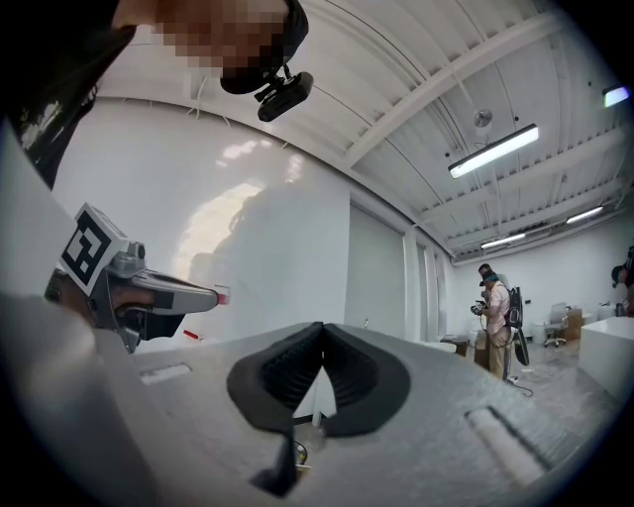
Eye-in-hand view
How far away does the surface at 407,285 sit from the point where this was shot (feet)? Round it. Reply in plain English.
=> 8 ft from the camera.
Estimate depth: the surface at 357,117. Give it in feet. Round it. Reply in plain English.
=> Close to 4 ft.
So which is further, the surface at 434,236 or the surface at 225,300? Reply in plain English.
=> Looks like the surface at 434,236.
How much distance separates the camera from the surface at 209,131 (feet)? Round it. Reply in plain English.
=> 3 ft or so.
